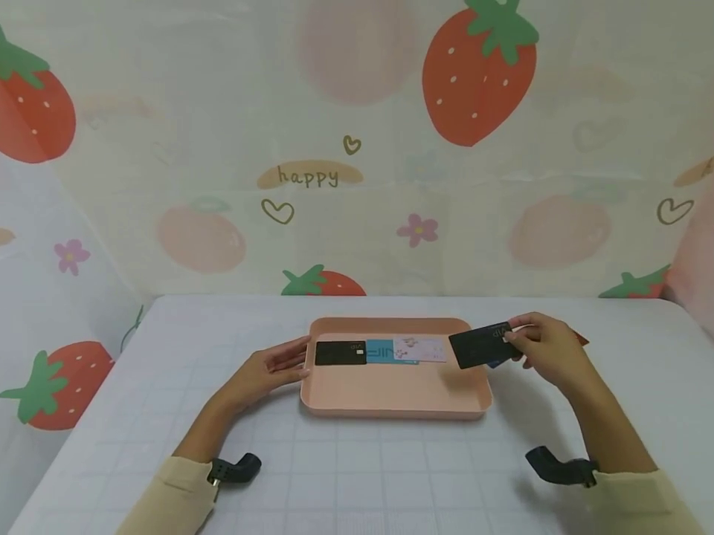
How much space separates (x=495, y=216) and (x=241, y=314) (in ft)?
1.632

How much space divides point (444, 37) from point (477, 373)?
517mm

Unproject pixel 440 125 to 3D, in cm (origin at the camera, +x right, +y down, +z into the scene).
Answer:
(11.5, -21.9, 53.6)

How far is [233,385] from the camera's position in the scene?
1.731ft

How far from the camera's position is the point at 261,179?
589mm

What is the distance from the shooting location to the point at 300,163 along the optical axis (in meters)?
0.568

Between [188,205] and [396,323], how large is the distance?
425mm

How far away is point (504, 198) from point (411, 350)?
1.025 ft

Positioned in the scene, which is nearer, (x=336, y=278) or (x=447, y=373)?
(x=447, y=373)

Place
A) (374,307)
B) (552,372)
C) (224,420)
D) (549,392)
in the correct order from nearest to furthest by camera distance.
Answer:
1. (552,372)
2. (224,420)
3. (549,392)
4. (374,307)

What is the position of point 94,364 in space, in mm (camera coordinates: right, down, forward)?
(-465, 190, 651)

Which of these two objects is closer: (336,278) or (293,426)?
(293,426)

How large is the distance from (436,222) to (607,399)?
361mm

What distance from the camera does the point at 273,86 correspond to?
494mm

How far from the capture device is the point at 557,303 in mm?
738

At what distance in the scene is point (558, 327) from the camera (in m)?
0.477

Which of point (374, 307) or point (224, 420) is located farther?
point (374, 307)

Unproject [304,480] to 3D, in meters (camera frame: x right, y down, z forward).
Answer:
(-0.068, 0.303, 0.486)

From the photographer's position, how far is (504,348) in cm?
54.8

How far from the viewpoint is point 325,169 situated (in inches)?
22.57

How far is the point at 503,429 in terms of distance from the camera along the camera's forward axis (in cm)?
54.1

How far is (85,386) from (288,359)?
367 mm

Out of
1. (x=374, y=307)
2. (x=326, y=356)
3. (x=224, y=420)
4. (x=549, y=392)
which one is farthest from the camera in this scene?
(x=374, y=307)
